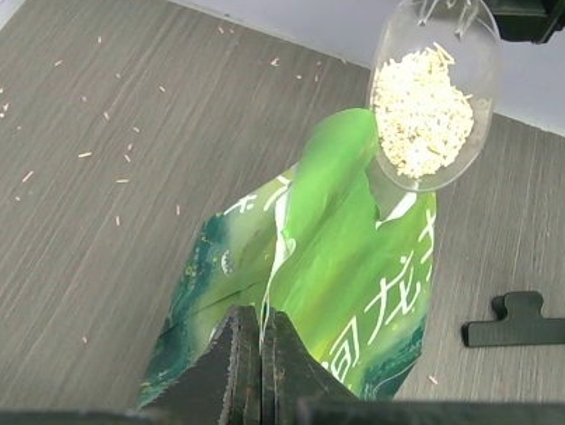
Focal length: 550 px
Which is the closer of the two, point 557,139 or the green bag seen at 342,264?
the green bag seen at 342,264
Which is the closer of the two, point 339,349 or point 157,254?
point 339,349
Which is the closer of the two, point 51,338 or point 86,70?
point 51,338
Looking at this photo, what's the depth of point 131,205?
~47.9 centimeters
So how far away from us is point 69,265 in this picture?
~44.4 centimeters
